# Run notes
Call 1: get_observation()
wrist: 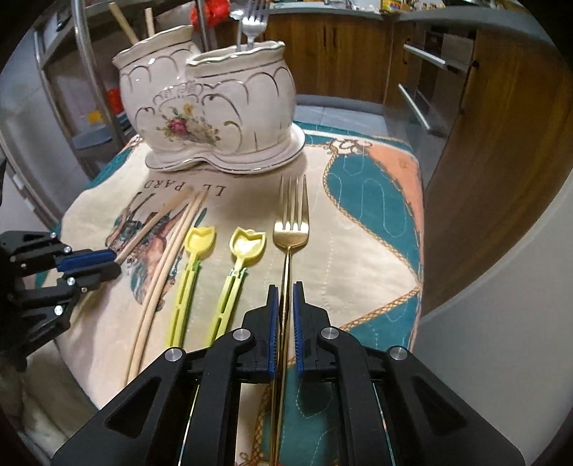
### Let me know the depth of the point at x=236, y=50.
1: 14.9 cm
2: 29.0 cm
1

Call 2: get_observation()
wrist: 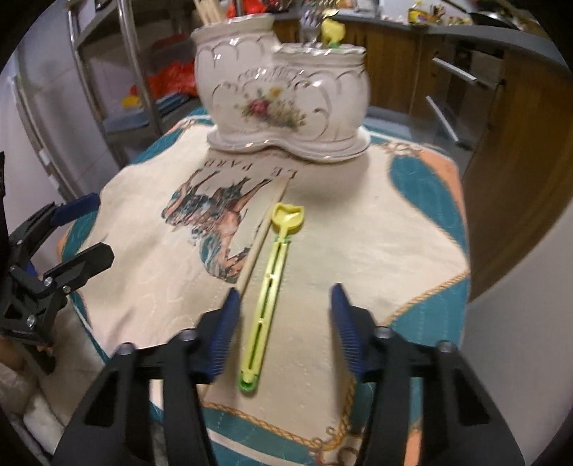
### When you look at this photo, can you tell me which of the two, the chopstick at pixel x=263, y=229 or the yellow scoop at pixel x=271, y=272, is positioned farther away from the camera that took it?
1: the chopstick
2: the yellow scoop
1

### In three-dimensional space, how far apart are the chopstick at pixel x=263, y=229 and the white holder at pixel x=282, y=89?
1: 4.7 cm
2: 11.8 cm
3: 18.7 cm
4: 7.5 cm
2

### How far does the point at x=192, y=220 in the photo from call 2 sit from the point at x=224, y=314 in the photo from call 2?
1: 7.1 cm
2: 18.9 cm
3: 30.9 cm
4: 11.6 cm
4

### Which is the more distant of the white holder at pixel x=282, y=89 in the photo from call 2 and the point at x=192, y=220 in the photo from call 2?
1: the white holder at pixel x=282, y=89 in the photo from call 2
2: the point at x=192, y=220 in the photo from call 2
2

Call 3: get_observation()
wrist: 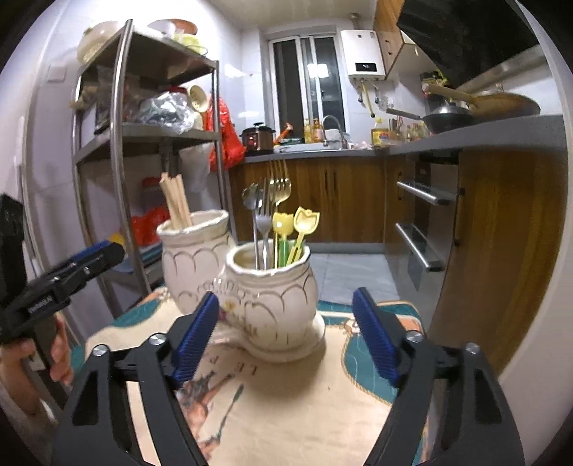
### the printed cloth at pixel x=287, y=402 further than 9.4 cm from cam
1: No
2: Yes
2

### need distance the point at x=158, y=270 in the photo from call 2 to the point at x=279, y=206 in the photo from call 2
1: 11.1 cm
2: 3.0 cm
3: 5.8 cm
1

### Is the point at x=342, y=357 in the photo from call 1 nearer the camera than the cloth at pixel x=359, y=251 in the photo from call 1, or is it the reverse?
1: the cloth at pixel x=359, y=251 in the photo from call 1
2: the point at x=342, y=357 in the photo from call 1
2

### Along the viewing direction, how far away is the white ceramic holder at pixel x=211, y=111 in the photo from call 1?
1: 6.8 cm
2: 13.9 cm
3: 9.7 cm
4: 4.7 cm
2

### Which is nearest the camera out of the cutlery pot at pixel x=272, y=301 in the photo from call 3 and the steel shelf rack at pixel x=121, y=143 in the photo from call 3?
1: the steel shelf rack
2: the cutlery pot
2

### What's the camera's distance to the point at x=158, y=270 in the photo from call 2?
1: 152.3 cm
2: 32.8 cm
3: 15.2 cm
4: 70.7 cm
3

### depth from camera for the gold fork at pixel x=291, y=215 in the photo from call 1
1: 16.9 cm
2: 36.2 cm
1

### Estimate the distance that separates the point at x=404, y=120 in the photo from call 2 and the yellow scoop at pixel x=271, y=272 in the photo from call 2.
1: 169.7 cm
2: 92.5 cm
1

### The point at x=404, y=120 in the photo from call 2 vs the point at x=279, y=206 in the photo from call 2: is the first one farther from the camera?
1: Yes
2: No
1

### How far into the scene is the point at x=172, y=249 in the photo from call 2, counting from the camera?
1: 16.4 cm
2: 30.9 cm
1

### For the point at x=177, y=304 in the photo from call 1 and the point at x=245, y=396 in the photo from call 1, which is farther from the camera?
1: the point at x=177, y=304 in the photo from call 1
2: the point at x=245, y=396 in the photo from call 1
1

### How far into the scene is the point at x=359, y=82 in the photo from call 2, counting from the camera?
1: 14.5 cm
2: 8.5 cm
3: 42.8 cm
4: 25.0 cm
1

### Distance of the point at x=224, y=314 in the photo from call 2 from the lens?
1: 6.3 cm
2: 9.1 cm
2

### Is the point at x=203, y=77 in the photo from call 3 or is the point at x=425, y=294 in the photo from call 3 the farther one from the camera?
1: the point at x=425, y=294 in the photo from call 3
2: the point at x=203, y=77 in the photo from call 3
2

